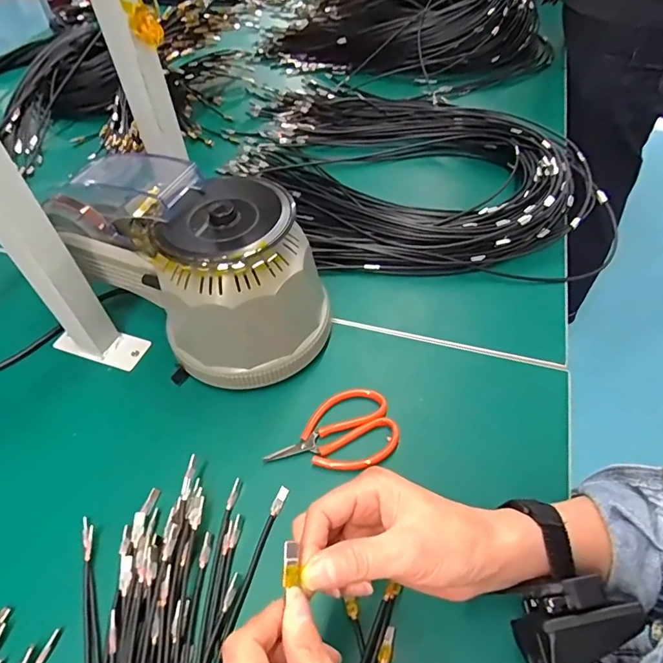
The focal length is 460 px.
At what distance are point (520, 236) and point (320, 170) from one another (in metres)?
0.307

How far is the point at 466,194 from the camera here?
0.677 meters

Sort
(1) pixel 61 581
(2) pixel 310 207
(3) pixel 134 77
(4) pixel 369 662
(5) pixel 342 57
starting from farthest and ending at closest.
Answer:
(5) pixel 342 57
(2) pixel 310 207
(3) pixel 134 77
(1) pixel 61 581
(4) pixel 369 662

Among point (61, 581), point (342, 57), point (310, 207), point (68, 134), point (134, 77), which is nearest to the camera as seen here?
point (61, 581)

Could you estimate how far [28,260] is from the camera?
14.79 inches

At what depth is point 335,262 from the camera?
53.7 centimetres

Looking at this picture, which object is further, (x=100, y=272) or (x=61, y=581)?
(x=100, y=272)

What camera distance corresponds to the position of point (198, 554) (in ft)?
1.128

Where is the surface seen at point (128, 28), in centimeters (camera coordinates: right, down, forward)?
(-17.9, -26.7, 40.5)

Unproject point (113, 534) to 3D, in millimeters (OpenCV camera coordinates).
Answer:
(-169, 157, 355)

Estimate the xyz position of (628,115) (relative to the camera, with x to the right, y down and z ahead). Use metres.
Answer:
(0.563, -0.409, 0.870)

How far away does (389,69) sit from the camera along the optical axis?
2.919 ft

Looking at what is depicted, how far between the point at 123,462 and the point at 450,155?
60.0 centimetres

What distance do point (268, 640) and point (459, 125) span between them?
688mm

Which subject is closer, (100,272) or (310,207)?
(100,272)

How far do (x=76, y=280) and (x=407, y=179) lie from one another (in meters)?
0.485

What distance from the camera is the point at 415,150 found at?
71.7 cm

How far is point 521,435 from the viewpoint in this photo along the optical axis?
1.327ft

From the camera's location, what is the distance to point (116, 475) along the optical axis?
1.274 ft

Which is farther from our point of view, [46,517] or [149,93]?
[149,93]

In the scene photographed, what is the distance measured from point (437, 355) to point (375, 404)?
0.282 ft

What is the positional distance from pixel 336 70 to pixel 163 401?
31.33 inches

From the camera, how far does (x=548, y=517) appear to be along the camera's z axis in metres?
0.277
